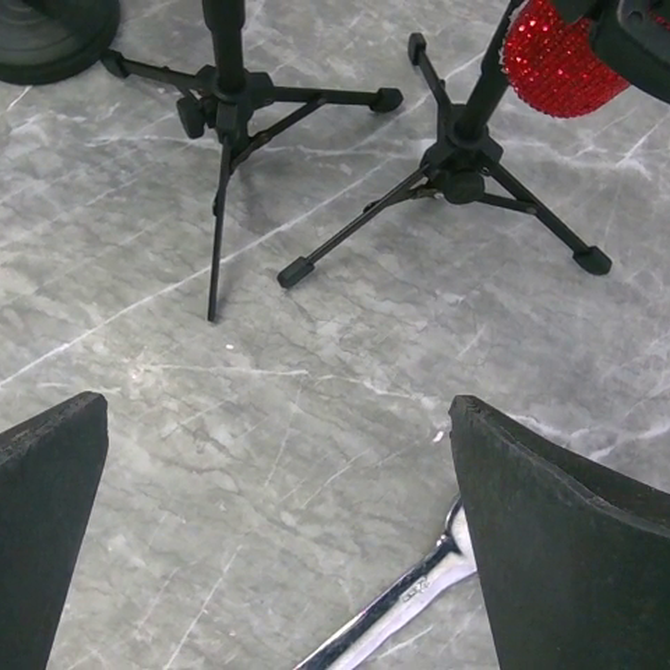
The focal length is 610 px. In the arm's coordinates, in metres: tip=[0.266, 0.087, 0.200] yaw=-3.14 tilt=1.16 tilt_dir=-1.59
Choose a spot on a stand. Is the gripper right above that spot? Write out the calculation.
Stand: pixel (228, 91)
Going straight down, the gripper lands at: (273, 467)
Gap right in the image ≈ -0.027 m
Gap up in the image ≈ 0.183 m
Image right, in the arm's axes = (cos(yaw), sin(yaw)) = (cos(-3.14), sin(-3.14)) = (-1.000, -0.002)
Image up, in the arm's axes = (-sin(yaw), cos(yaw)) = (0.002, -1.000)
Move = gap right · image right + gap up · image up = -0.027 · (-1.000, -0.002) + 0.183 · (0.002, -1.000) = (0.027, -0.183) m
Goal = tip + move = (0.266, 0.087) + (0.027, -0.183) = (0.293, -0.096) m
Distance to move = √(0.027² + (-0.183)²) = 0.185 m
Lined up (within 0.02 m)? 0.185 ≥ 0.02, so no
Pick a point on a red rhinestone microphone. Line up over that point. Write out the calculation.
Red rhinestone microphone: pixel (560, 80)
Going straight down, the gripper lands at: (273, 467)
Gap right in the image ≈ 0.083 m
Gap up in the image ≈ 0.098 m
Image right, in the arm's axes = (cos(yaw), sin(yaw)) = (cos(-3.14), sin(-3.14)) = (-1.000, -0.002)
Image up, in the arm's axes = (-sin(yaw), cos(yaw)) = (0.002, -1.000)
Move = gap right · image right + gap up · image up = 0.083 · (-1.000, -0.002) + 0.098 · (0.002, -1.000) = (-0.083, -0.098) m
Goal = tip + move = (0.266, 0.087) + (-0.083, -0.098) = (0.183, -0.011) m
Distance to move = √((-0.083)² + (-0.098)²) = 0.128 m
Lined up to begin with (within 0.02 m)? 0.128 ≥ 0.02, so no
